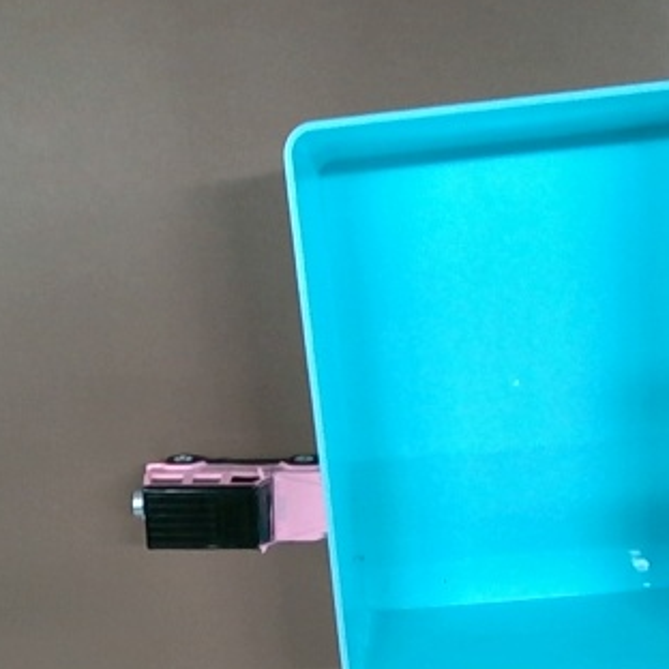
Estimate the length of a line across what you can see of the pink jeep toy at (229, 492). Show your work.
True size ≈ 5.8 cm
Edge pixels: (229, 459), (229, 547)
Size in pixels = 547 − 459 = 88 px
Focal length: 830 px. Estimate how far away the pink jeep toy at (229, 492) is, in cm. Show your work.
Distance = focal length × true size / size in pixels = 830 × 5.8 / 88 = 54.7 cm
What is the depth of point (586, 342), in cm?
52.9
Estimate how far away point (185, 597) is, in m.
0.59
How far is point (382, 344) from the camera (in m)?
0.53
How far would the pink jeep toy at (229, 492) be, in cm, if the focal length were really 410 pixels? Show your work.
Distance = focal length × true size / size in pixels = 410 × 5.8 / 88 = 27.0 cm
